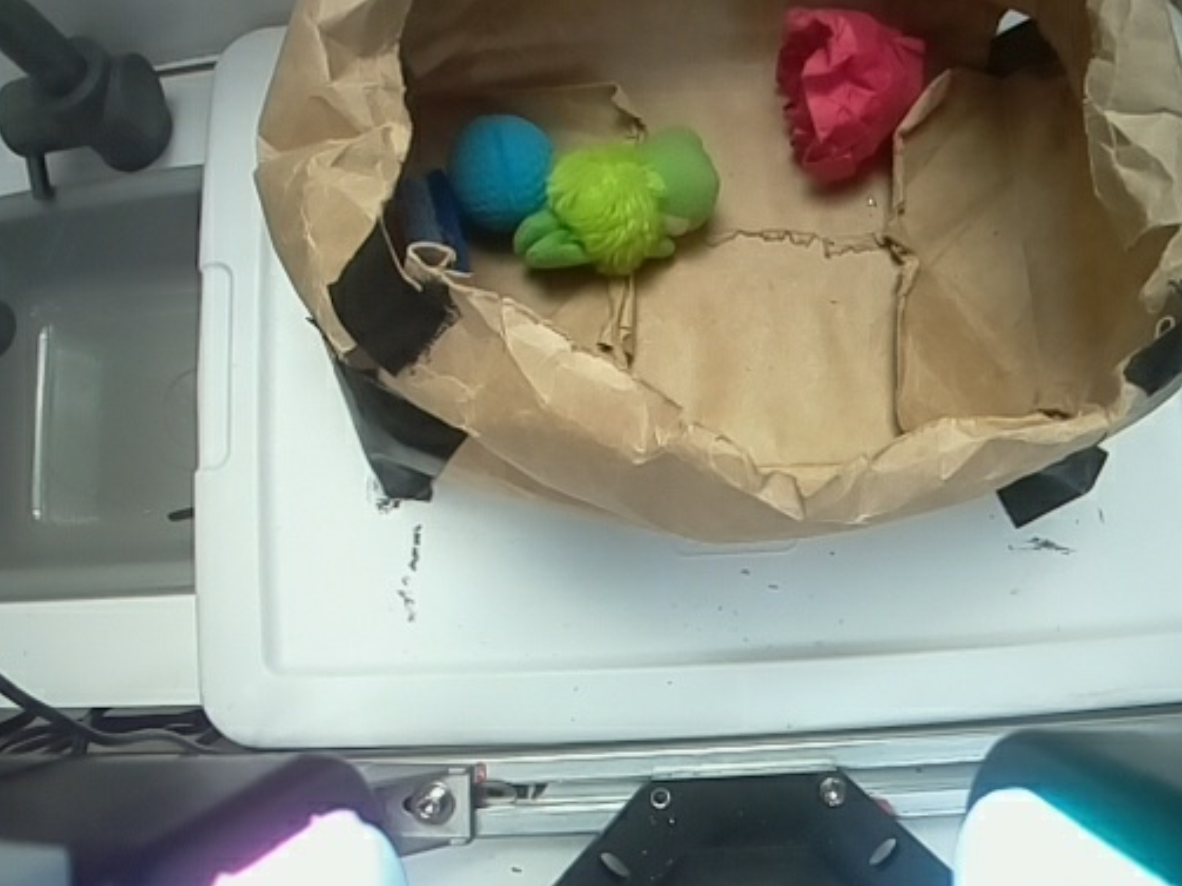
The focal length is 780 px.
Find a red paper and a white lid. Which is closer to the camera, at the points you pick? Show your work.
Red paper: pixel (842, 88), depth ≈ 26.0 cm
White lid: pixel (734, 614), depth ≈ 28.9 cm
Comparison: 26.0 < 28.9
Closer: red paper
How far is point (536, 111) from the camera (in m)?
0.30
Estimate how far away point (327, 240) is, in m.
0.18
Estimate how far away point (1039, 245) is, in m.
0.29
